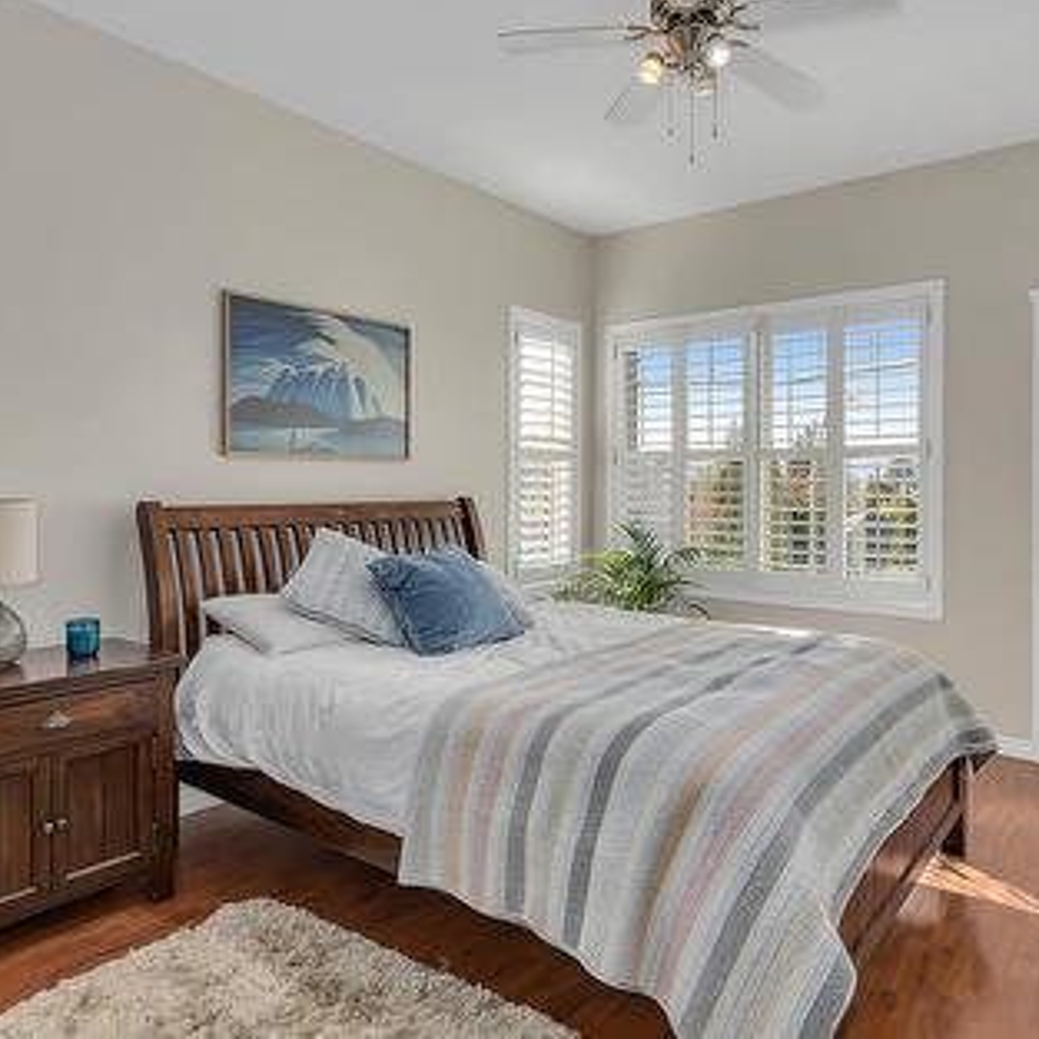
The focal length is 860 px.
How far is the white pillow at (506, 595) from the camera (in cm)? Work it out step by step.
Edge pixels: (483, 560), (532, 626)
Actual size ≈ 33.3 cm
Size in the image = √((532 - 483)² + (626 - 560)²) = 82 px
Depth = focal length · actual size / size in the image = 860 · 33.3 / 82 = 349.2 cm
